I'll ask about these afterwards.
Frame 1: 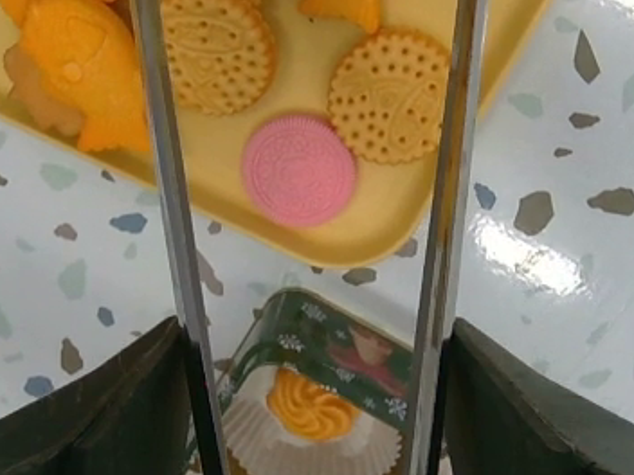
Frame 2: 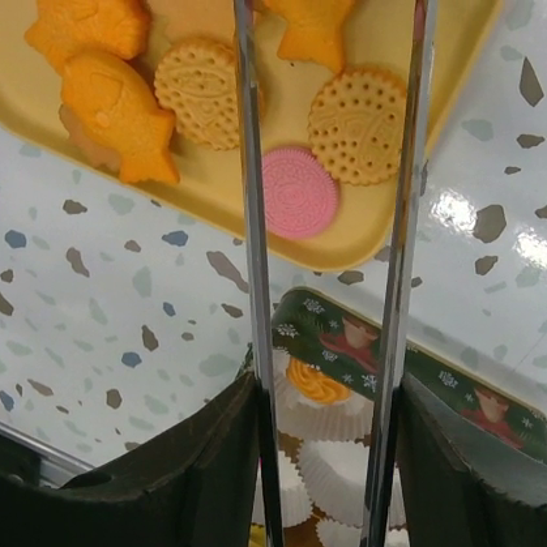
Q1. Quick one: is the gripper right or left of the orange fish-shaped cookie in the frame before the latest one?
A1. right

